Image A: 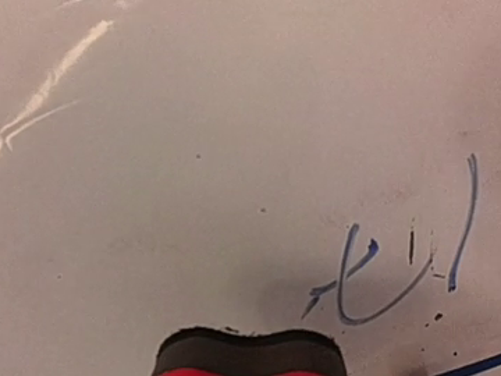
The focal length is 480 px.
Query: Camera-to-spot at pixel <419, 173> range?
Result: The camera's distance to the spot at pixel <419, 173> comes out to 115 mm.
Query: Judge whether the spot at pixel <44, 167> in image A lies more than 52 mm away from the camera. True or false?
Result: True
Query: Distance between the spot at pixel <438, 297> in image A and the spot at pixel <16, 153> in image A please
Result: The spot at pixel <16, 153> in image A lies at a distance from the spot at pixel <438, 297> in image A of about 124 mm.
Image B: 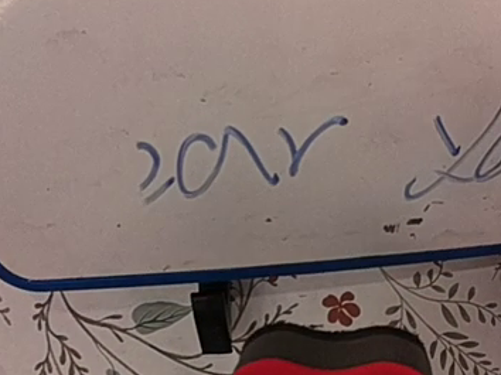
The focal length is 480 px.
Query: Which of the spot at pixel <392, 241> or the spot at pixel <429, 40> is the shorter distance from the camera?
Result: Checking the spot at pixel <392, 241> against the spot at pixel <429, 40>, the one with less depth is the spot at pixel <429, 40>.
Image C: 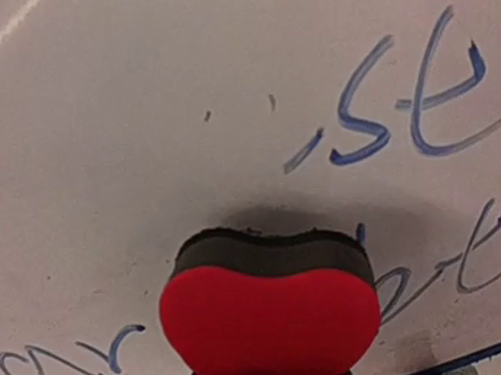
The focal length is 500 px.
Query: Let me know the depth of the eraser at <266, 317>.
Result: The eraser at <266, 317> has a depth from the camera of 83 mm.
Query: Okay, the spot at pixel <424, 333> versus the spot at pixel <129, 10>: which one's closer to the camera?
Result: Between the spot at pixel <129, 10> and the spot at pixel <424, 333>, the nearer to the camera turns out to be the spot at pixel <129, 10>.
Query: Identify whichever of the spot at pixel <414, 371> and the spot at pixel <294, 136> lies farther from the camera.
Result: Given the spot at pixel <414, 371> and the spot at pixel <294, 136>, the farther one from the lens is the spot at pixel <414, 371>.
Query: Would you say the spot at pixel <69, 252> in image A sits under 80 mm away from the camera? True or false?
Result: False
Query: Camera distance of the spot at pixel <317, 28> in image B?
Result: The camera is separated from the spot at pixel <317, 28> in image B by 132 mm.
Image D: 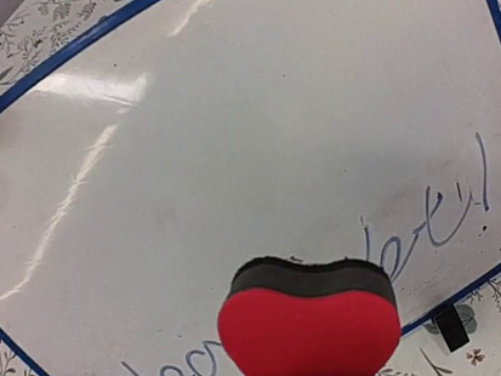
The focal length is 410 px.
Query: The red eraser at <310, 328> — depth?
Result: The distance between the lens and the red eraser at <310, 328> is 80 mm.
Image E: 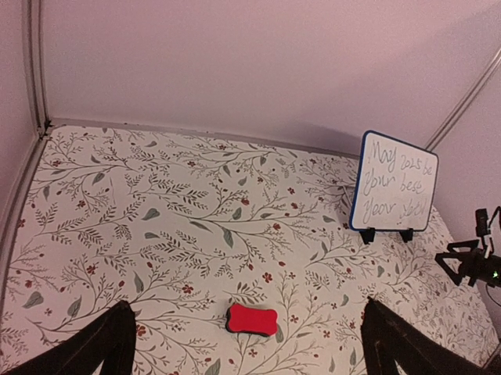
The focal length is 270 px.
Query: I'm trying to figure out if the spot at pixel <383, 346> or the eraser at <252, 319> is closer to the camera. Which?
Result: Weighing the spot at pixel <383, 346> against the eraser at <252, 319> for camera distance, the nearer is the spot at pixel <383, 346>.
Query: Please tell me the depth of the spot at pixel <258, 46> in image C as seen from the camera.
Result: The spot at pixel <258, 46> in image C lies at roughly 86 mm from the camera.
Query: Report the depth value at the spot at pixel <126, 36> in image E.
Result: The spot at pixel <126, 36> in image E appears at a camera distance of 396 mm.
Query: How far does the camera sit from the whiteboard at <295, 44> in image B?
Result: The whiteboard at <295, 44> in image B lies at roughly 134 mm from the camera.
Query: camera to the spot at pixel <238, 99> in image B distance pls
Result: The spot at pixel <238, 99> in image B appears at a camera distance of 143 mm.
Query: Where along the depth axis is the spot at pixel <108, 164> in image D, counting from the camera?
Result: The camera's distance to the spot at pixel <108, 164> in image D comes out to 164 mm.
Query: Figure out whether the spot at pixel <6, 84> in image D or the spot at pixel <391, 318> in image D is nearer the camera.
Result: Comparing the spot at pixel <391, 318> in image D and the spot at pixel <6, 84> in image D, the smaller distance from the camera belongs to the spot at pixel <391, 318> in image D.
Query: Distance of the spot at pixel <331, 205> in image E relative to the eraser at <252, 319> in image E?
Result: The eraser at <252, 319> in image E and the spot at pixel <331, 205> in image E are 333 mm apart.
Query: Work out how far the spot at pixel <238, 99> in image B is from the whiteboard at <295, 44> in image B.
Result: The distance separating the spot at pixel <238, 99> in image B and the whiteboard at <295, 44> in image B is roughly 23 mm.
